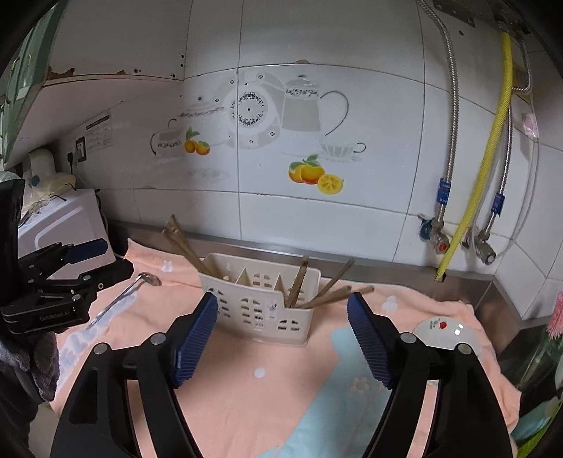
Answer this for the image: the surface at 221,347 closer to the camera than the surface at 200,369?

Nope

What depth would a depth sensor at the camera report for the surface at 335,90? I need it in inches.

The camera is 11.3 inches from the surface at 335,90.

Where along the depth axis is the surface at 435,140, counting from the camera? I need it in inches.

Looks like 10.8 inches.

